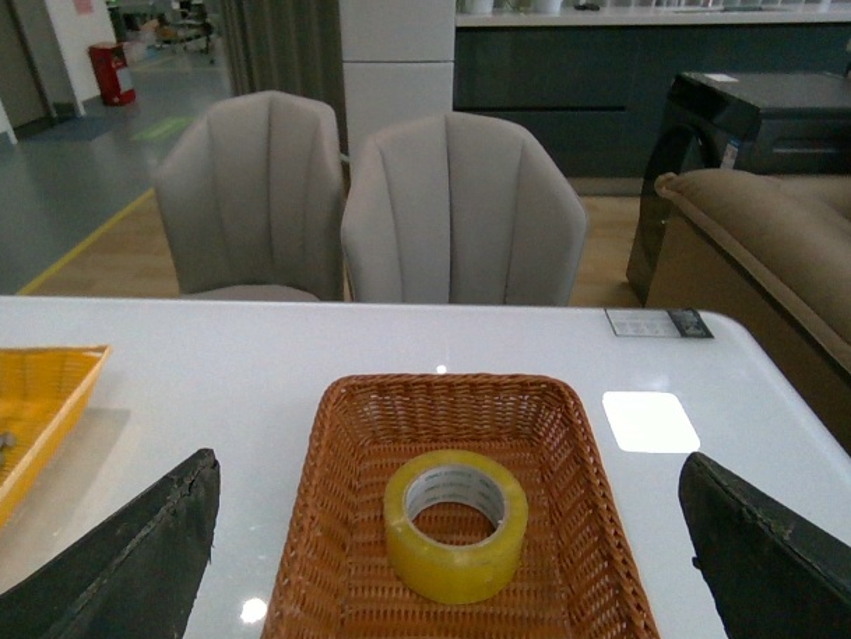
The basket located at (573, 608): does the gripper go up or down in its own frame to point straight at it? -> down
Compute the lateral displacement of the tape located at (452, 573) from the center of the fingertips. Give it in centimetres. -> 2.5 cm to the right
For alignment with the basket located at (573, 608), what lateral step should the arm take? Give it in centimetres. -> 11.7 cm to the right
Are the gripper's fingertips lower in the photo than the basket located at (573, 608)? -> no
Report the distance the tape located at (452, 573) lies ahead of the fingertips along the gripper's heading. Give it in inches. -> roughly 7.0 in
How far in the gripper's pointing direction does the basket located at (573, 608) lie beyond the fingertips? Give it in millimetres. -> roughly 179 mm
